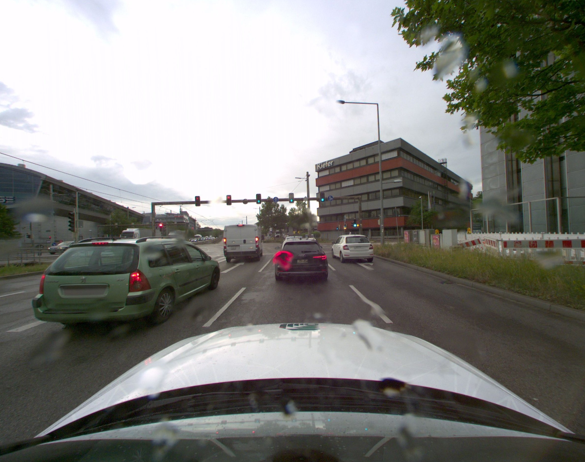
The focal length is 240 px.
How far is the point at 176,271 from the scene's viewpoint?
473 cm

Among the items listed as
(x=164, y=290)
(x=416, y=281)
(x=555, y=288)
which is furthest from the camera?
(x=416, y=281)

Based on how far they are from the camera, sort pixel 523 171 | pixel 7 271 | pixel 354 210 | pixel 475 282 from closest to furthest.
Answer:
pixel 475 282
pixel 7 271
pixel 523 171
pixel 354 210

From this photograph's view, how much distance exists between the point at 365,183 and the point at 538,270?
50153 mm

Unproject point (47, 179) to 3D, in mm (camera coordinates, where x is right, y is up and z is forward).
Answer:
(-53577, 11117, 53132)

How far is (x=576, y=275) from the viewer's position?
16.5 feet

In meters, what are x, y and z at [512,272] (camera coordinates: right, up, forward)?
(5.99, -1.12, 6.42)

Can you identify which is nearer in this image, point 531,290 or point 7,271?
point 531,290

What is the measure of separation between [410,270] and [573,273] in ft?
14.6

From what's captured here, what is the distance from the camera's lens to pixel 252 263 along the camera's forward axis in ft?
42.9

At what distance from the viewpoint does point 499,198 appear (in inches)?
853

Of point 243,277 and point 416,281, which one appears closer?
point 416,281

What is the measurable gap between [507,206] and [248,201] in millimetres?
24036

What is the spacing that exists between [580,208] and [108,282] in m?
25.2

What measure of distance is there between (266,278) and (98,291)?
5.22 metres

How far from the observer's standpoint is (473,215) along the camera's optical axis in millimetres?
21836

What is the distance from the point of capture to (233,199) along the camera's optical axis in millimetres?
25423

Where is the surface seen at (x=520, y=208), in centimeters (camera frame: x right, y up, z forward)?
(2032, 198, 2107)

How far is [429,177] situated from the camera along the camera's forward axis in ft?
194

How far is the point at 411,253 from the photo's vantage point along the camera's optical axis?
11635 mm

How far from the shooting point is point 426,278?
7734mm

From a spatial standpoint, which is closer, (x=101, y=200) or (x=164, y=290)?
(x=164, y=290)

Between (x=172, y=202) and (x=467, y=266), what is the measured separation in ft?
84.4
